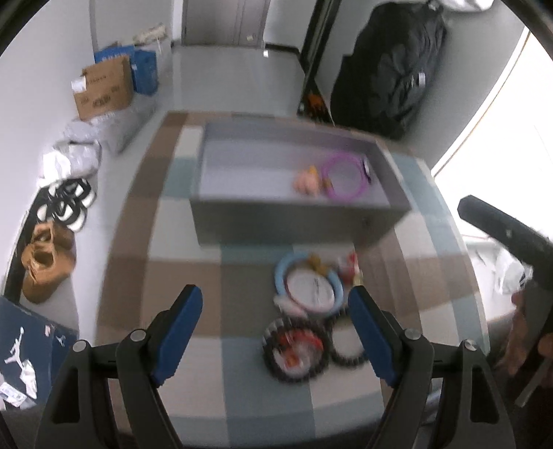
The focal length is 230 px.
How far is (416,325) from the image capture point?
17.9 centimetres

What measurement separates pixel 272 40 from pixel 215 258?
2.508 m

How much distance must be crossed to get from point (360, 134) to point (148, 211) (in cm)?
33.5

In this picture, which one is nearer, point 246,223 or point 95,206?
point 246,223

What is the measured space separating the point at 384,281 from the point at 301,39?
8.290ft

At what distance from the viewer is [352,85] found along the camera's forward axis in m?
0.484

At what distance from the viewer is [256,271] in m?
0.184

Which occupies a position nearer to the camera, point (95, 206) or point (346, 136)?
point (346, 136)

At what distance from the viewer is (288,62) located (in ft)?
5.521

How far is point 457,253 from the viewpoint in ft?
0.801

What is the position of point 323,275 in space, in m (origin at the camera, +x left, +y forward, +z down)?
(-0.041, 0.189, 0.044)

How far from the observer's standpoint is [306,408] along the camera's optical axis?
127 millimetres

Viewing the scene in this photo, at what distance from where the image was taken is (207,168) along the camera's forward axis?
0.751 feet

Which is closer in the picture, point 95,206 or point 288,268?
point 288,268

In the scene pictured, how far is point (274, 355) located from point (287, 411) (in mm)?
49

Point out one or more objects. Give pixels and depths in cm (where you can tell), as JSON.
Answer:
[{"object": "grey open box", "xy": [292, 216], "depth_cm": 16.3}, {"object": "pink-and-orange charm", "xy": [307, 181], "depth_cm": 22.1}, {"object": "purple ring bracelet", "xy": [344, 177]}, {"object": "large black backpack", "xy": [391, 69], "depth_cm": 36.5}, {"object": "small red-and-yellow trinket", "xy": [349, 265], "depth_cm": 18.6}, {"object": "blue ring bracelet", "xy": [307, 286]}]

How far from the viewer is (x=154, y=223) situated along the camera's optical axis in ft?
0.609

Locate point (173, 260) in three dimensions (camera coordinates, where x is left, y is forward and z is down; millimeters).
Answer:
(86, 172, 29)
